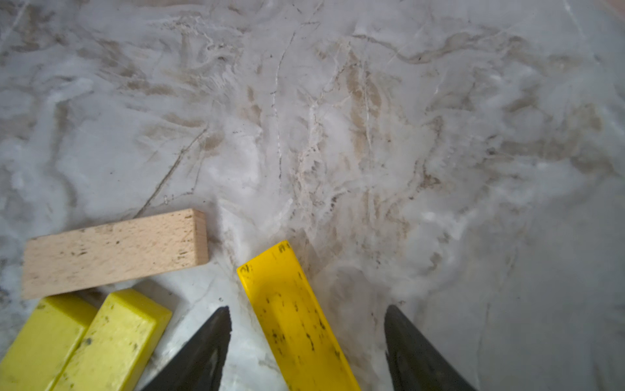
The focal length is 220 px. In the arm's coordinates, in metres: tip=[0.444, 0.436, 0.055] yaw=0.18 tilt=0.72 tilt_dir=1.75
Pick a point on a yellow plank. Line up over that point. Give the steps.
Yellow plank: at (280, 277)
Where the gripper would land: (308, 311)
Error right in the image ≈ -0.015 m
Error up in the image ≈ 0.015 m
Image right, in the arm's axes = (cos(yaw), sin(yaw)) = (cos(0.18), sin(0.18)) = (0.984, 0.179)
Image up, in the arm's axes = (-sin(yaw), cos(yaw)) = (-0.179, 0.984)
Move = error right * image right + error up * image up = -0.015 * (0.984, 0.179) + 0.015 * (-0.179, 0.984) = (-0.017, 0.012) m
Target = tip + move = (0.444, 0.436) + (-0.017, 0.012) = (0.427, 0.448) m
Distance to move = sqrt((-0.017)^2 + 0.012^2) = 0.021 m
Lined up before moving (within 0.02 m)? 0.021 >= 0.02, so no
